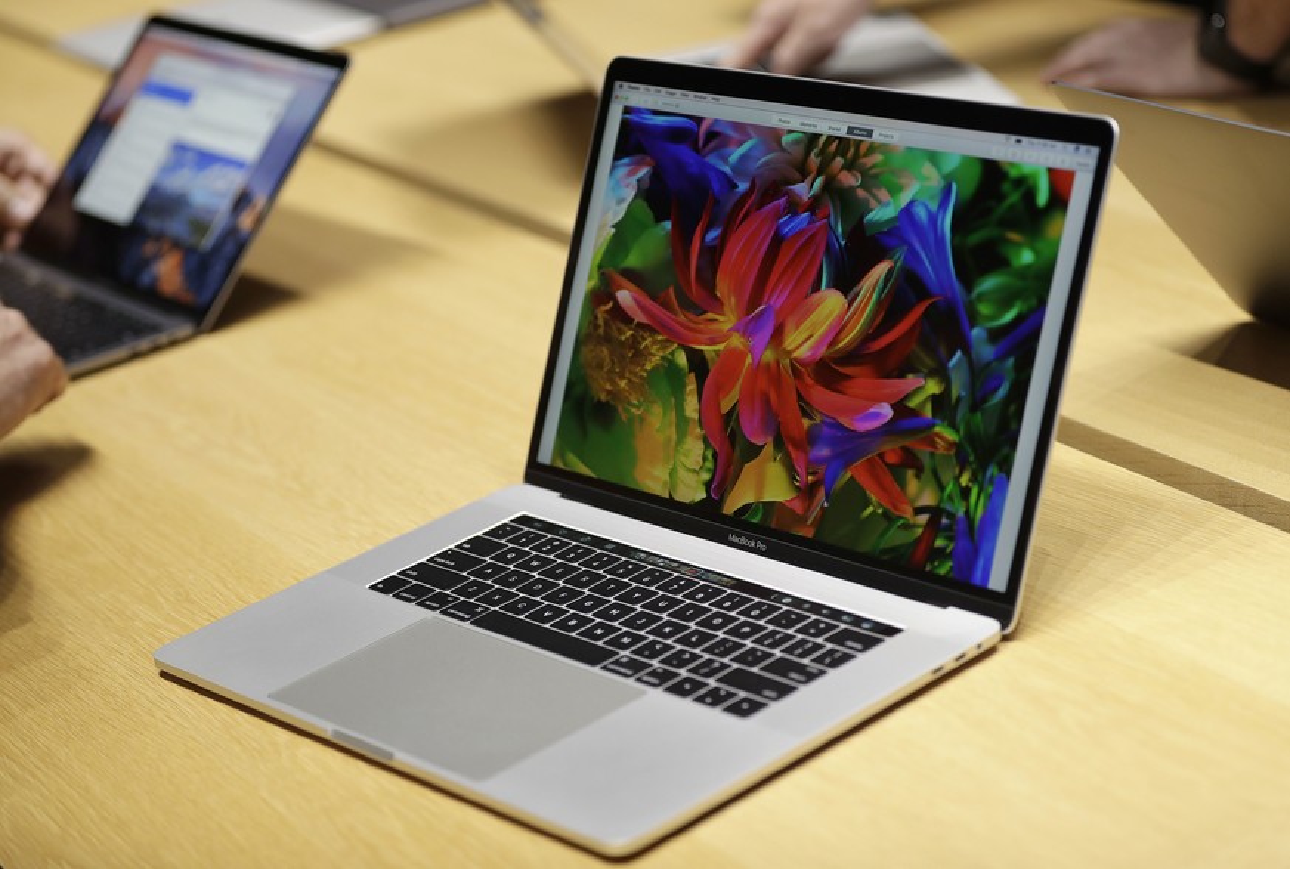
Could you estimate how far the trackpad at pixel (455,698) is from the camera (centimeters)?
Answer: 98 cm
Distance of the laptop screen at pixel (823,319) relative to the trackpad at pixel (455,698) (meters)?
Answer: 0.24 m
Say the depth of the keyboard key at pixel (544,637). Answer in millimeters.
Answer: 1012 mm
